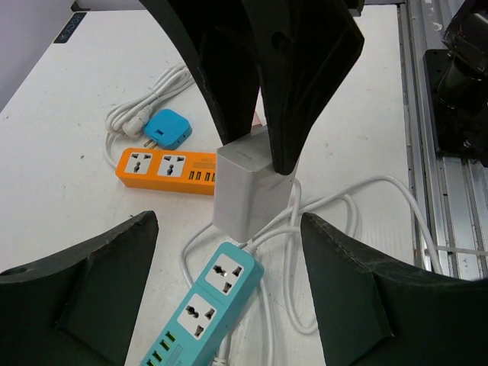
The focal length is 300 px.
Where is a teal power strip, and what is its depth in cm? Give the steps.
Location: (212, 305)
Opposite edges: (182, 301), (227, 331)
Span in the image = √((227 − 182)² + (331 − 301)²) = 54 px
Actual span ≈ 5.6 cm
Depth = focal length × actual span / span in the image = 300 × 5.6 / 54 = 31.1 cm
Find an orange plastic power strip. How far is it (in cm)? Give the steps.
Location: (187, 171)
Opposite edges: (164, 189), (167, 151)
Span in the image = √((167 − 164)² + (189 − 151)²) = 38 px
Actual span ≈ 5.4 cm
Depth = focal length × actual span / span in the image = 300 × 5.4 / 38 = 42.6 cm
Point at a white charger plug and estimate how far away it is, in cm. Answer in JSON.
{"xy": [252, 192], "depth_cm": 16.1}
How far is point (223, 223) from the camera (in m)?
0.186
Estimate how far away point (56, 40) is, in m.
0.653
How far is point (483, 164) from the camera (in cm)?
37.9
